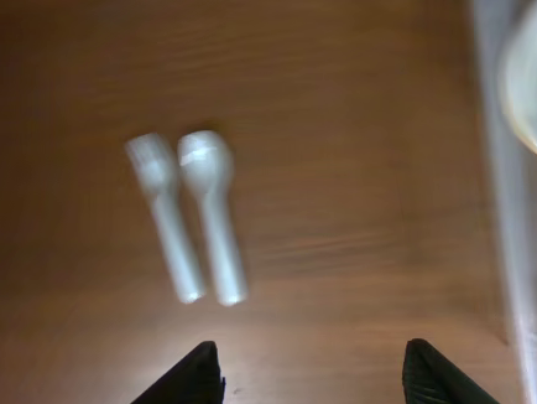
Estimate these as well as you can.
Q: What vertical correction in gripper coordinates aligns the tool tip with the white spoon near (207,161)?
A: down by 3.9 cm
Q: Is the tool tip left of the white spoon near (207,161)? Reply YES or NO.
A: NO
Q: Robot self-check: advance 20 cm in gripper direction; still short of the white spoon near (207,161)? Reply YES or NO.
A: YES
